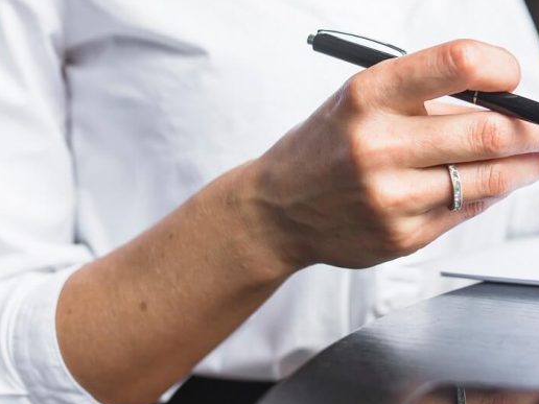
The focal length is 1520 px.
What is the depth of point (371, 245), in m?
0.649
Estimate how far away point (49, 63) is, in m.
0.834
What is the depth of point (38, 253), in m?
0.777
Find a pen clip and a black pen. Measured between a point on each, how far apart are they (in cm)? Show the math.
Pen clip: pixel (361, 41), depth ~ 65.5 cm
Black pen: pixel (488, 100), depth ~ 61.9 cm
Difference across the image ~ 6.0 cm
Depth difference = 65.5 - 61.9 = 3.6 cm
Total distance = sqrt(difference across the image**2 + depth difference**2) = sqrt(6.0**2 + 3.6**2) = 7.0 cm
